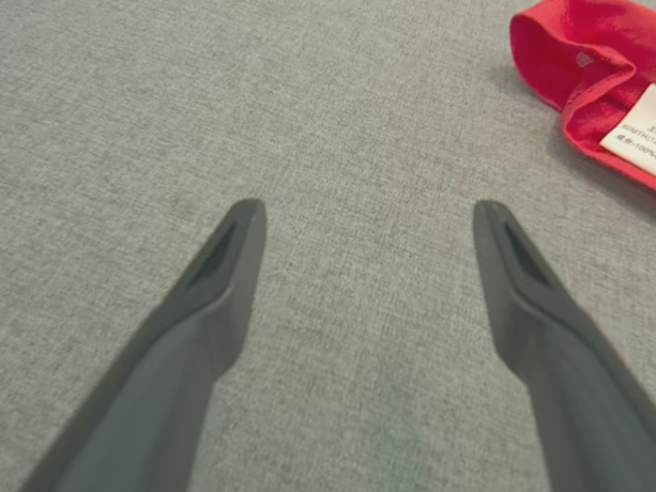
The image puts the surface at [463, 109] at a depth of 19.9 cm.
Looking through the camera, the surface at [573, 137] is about 18.7 cm away.
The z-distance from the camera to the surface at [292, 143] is 17.9 cm.
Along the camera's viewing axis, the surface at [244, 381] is 13.8 cm out.
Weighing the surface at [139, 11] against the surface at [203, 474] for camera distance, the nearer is the surface at [203, 474].
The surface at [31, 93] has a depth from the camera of 17.8 cm.
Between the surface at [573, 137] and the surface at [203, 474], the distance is 16.3 cm.
